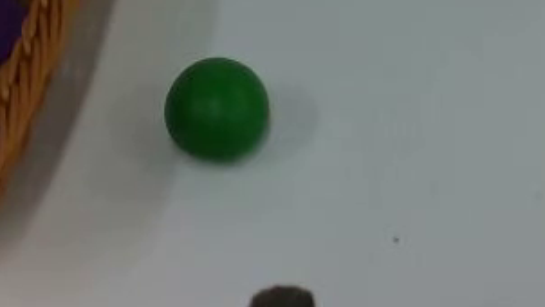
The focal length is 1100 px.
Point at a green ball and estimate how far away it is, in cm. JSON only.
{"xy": [219, 107], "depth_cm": 44.4}
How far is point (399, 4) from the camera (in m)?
0.529
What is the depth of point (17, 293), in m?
0.427
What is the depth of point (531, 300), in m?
0.422
